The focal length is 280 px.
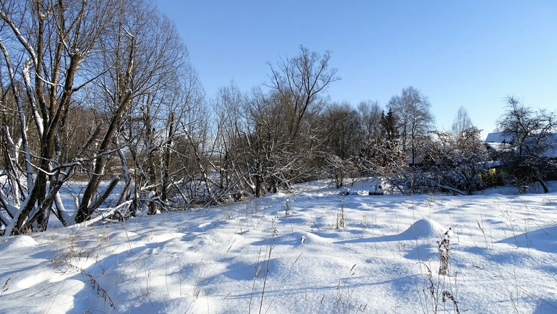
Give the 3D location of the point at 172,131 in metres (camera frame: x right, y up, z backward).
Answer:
(-3.45, 0.84, -9.09)

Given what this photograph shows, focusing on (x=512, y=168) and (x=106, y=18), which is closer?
(x=106, y=18)

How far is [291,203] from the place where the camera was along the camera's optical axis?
7086 millimetres

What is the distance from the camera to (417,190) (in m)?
10.7

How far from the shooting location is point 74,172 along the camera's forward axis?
680 centimetres

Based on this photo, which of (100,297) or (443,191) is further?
(443,191)

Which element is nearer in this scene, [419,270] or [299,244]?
[419,270]

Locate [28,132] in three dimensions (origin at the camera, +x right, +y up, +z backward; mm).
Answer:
(-6980, 680, -7805)

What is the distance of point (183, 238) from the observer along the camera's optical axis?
12.7 feet

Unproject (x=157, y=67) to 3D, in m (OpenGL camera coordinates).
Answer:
(-3.10, 2.31, -7.18)

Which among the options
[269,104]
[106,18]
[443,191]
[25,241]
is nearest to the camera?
[25,241]

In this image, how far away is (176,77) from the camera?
26.1 feet

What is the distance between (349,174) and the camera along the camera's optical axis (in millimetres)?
16469

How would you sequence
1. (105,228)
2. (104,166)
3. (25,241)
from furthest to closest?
(104,166)
(105,228)
(25,241)

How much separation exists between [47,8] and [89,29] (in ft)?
2.46

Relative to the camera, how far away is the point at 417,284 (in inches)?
83.0

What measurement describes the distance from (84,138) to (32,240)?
540 centimetres

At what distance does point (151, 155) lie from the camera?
350 inches

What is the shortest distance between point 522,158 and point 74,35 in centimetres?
1607

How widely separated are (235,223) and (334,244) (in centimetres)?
209

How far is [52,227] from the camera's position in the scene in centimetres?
664

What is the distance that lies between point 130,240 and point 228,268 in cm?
204

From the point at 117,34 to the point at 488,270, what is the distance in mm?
7768
